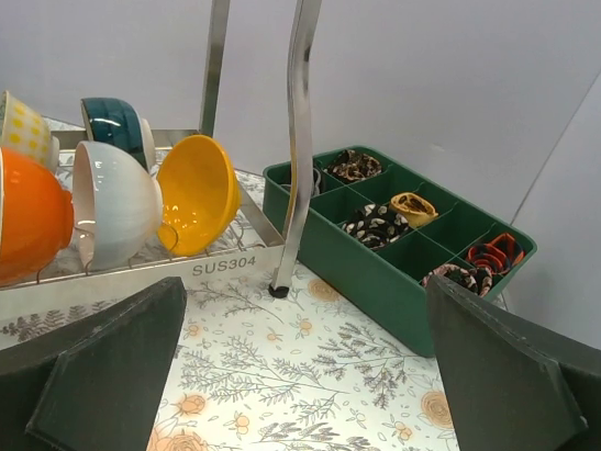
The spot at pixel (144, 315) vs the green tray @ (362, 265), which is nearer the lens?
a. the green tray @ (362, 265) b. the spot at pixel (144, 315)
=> b.
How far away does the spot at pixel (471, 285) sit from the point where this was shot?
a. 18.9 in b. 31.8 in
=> a.
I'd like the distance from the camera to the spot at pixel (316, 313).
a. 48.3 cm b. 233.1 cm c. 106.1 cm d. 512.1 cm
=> a.
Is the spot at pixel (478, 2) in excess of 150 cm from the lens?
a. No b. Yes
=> a.
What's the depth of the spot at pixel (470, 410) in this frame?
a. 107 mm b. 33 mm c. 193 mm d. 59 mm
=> a.
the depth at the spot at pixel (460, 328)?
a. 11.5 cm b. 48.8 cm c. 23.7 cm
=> a.
